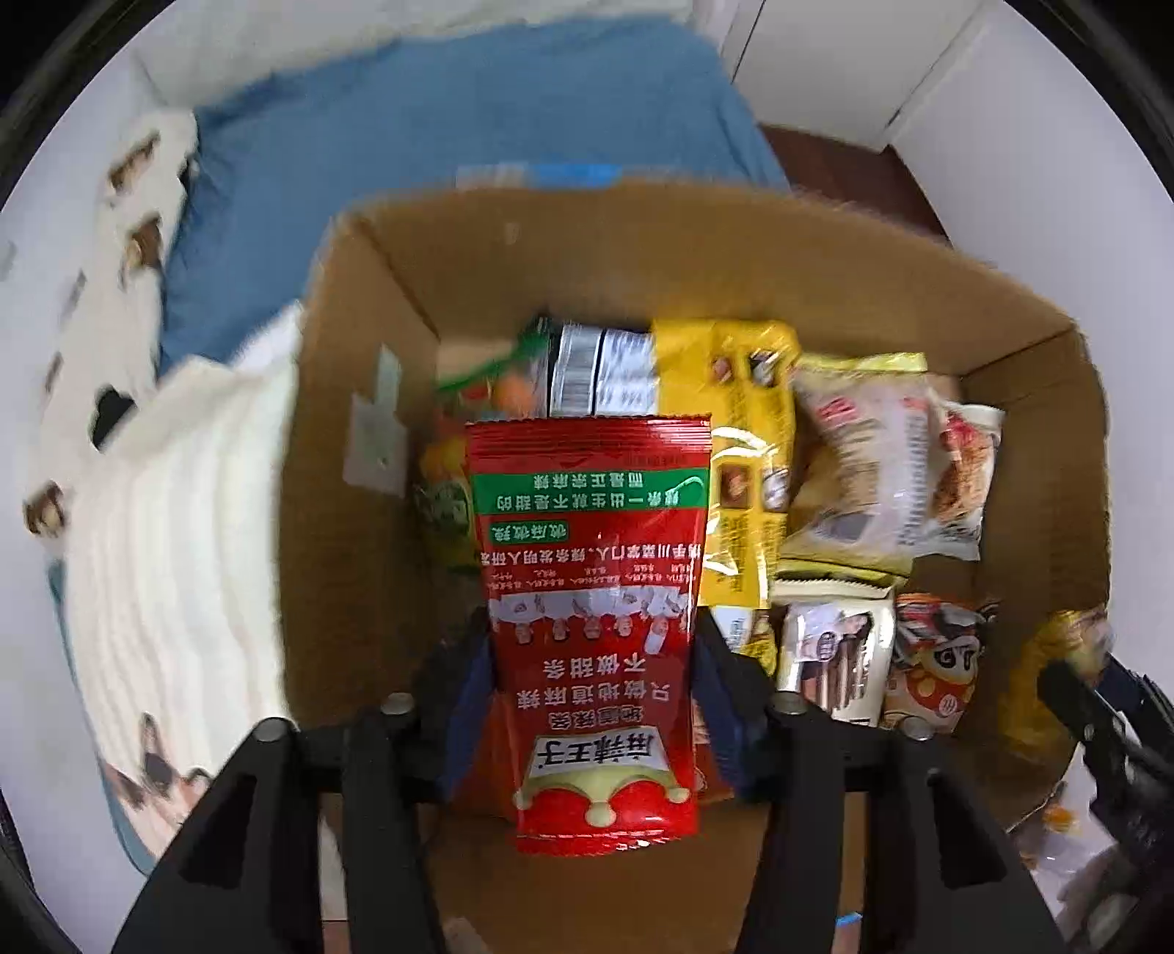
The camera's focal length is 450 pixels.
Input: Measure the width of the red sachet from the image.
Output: About 5 cm
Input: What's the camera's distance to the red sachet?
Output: About 10 cm
